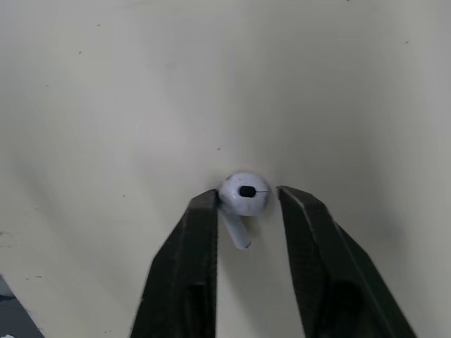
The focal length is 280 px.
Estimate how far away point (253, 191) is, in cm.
10.0
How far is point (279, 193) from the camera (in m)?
0.099
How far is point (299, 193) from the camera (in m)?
0.087
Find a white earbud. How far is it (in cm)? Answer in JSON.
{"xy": [244, 191], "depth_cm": 10.0}
